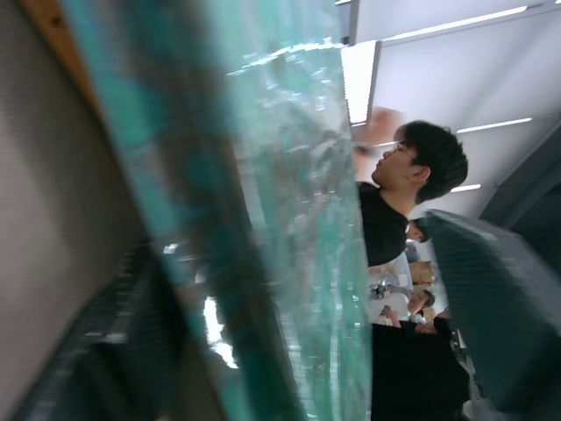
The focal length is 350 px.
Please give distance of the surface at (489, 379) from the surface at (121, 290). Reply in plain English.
Measured in 3D, the distance from the surface at (489, 379) to the surface at (121, 290) is 8.1 centimetres.
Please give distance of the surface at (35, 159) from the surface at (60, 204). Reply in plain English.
Measured in 3D, the distance from the surface at (35, 159) to the surface at (60, 204) is 1.1 centimetres.
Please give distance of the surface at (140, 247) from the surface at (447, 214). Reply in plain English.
Measured in 3D, the distance from the surface at (140, 247) to the surface at (447, 214) is 8.2 centimetres.
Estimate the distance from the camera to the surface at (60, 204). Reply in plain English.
The range from the camera to the surface at (60, 204) is 7.5 centimetres.
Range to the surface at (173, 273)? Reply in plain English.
From the lens, the surface at (173, 273) is about 6.3 centimetres away.
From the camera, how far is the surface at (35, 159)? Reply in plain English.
The distance between the camera and the surface at (35, 159) comes out to 7.2 centimetres.
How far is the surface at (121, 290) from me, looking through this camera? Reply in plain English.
Measured from the camera, the surface at (121, 290) is 6.7 centimetres away.
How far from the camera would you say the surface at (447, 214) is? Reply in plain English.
The surface at (447, 214) lies at roughly 9.9 centimetres from the camera.
